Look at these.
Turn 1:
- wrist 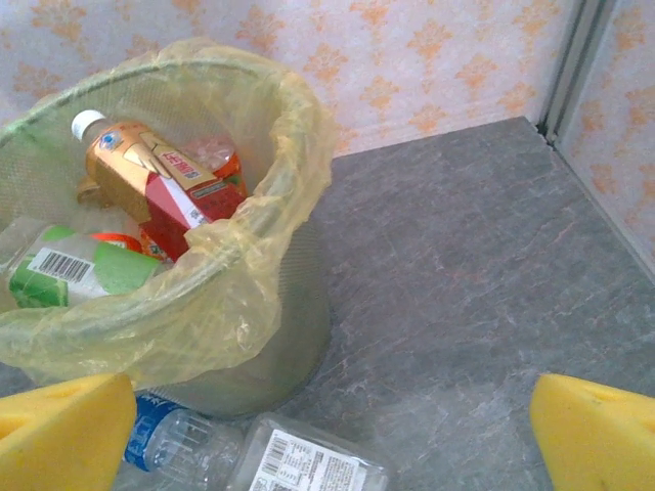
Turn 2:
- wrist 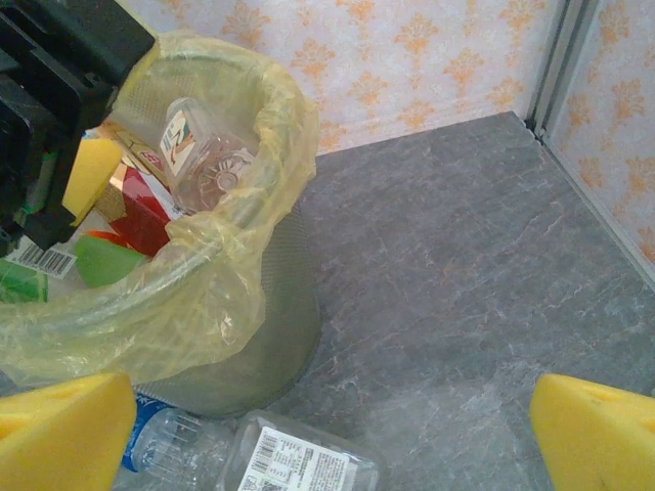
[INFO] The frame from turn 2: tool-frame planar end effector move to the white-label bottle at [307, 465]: left 21 millimetres and down 251 millimetres
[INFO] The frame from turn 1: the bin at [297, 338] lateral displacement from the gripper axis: left 32 millimetres
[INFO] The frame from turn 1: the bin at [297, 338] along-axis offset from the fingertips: 223 millimetres
